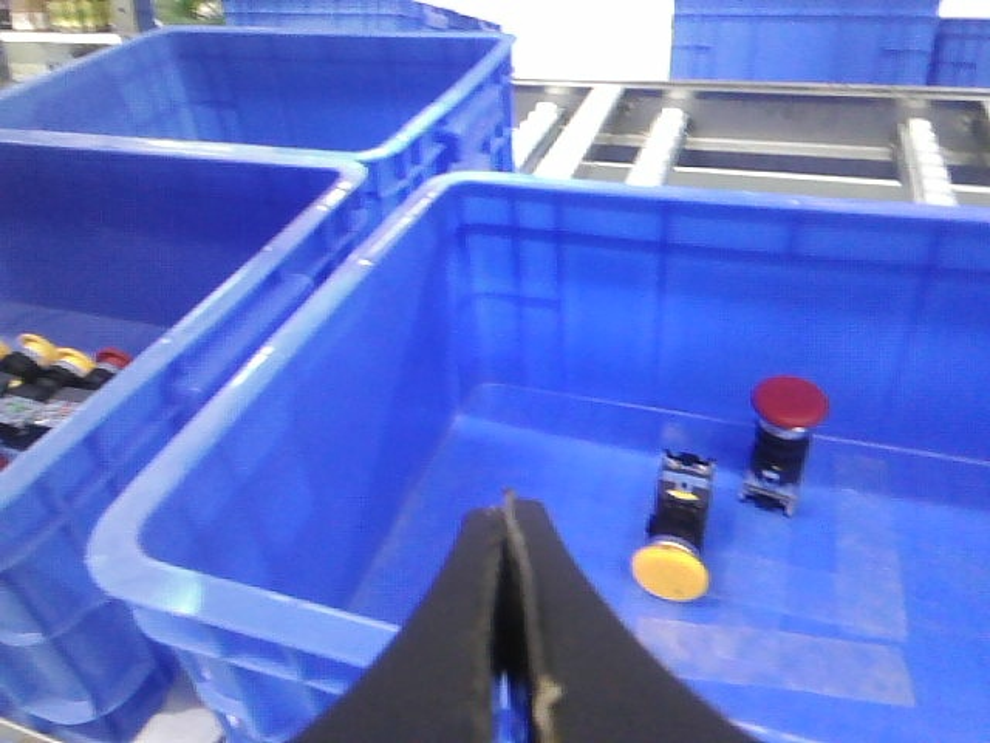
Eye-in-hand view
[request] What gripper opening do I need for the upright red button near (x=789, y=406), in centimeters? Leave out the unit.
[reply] 3.9
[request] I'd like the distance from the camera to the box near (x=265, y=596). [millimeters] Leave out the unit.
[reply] 225
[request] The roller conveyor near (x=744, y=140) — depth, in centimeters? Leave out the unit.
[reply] 105.3
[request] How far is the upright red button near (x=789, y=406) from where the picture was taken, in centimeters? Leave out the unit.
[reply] 40.7
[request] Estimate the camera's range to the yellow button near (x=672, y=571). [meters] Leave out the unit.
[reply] 0.395
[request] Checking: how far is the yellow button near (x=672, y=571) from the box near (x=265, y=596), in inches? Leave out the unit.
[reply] 9.3
